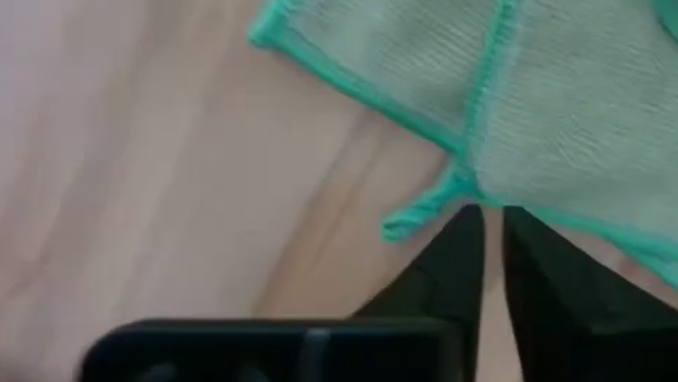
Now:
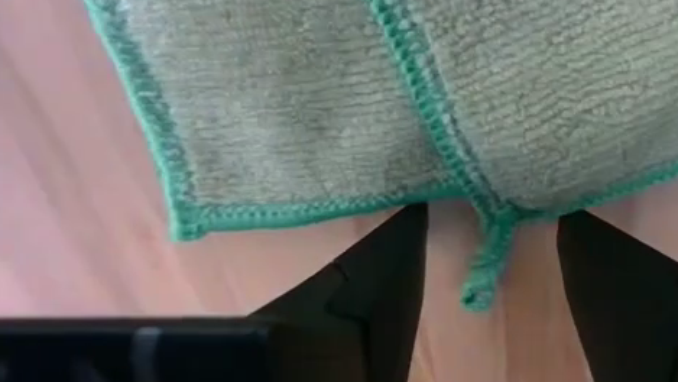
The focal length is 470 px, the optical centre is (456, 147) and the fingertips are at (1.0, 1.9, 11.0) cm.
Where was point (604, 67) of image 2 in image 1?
[589, 131]
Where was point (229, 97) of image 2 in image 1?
out of view
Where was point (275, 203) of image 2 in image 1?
[338, 65]
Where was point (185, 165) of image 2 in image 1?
out of view
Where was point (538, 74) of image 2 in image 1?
[554, 107]
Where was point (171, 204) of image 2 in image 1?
[272, 10]
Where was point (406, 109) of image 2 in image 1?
[468, 71]
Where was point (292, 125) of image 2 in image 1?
[398, 26]
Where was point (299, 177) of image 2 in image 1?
[371, 61]
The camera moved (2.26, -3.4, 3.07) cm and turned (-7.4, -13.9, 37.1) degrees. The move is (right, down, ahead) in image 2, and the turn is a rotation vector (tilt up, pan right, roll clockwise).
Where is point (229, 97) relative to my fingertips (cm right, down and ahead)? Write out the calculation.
In image 1: out of view, so can't triangulate
Estimated depth ~ 9.0 cm
Right of the camera = (x - centre x) * depth / focal length = (229 - 456) * 9.0 / 470 = -4.3 cm
Down from the camera = (y - centre y) * depth / focal length = (97 - 147) * 9.0 / 470 = -1.0 cm
Offset = (right, down, depth) - fingertips = (-4.3, -1.0, 9.0) - (1.0, 1.9, 11.0) = (-5.3, -2.9, -2.0) cm
Between the fingers? no
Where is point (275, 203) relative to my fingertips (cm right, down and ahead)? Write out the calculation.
In image 1: (338, 65)
Lens distortion: small
Corrected for the turn = (338, 65) rotated by (7.4, 13.9, -37.1) degrees = (402, 61)
Shift in y = 61 - 203 = -142 px
Pixels from centre = 61 - 147 = -86 px
Depth = (focal length * move down - pixels from centre * move ahead) / shift = (470 * (-3.4) - (-86) * 3.07) / (-142) = (-1598 - (-264.02)) / (-142) = -1333.98 / (-142) = 9.4 cm
Right of the camera = (x - centre x) * depth / focal length = (275 - 456) * 9.4 / 470 = -3.6 cm
Down from the camera = (y - centre y) * depth / focal length = (203 - 147) * 9.4 / 470 = 1.1 cm
Offset = (right, down, depth) - fingertips = (-3.6, 1.1, 9.4) - (1.0, 1.9, 11.0) = (-4.6, -0.8, -1.6) cm
Between the fingers? maybe
